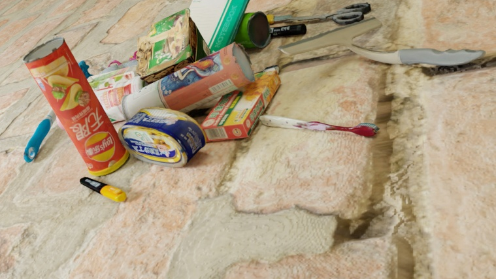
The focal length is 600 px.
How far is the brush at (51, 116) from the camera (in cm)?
119.7
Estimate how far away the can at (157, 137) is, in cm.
88.2
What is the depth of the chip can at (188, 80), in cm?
95.6
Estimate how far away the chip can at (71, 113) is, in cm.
91.6
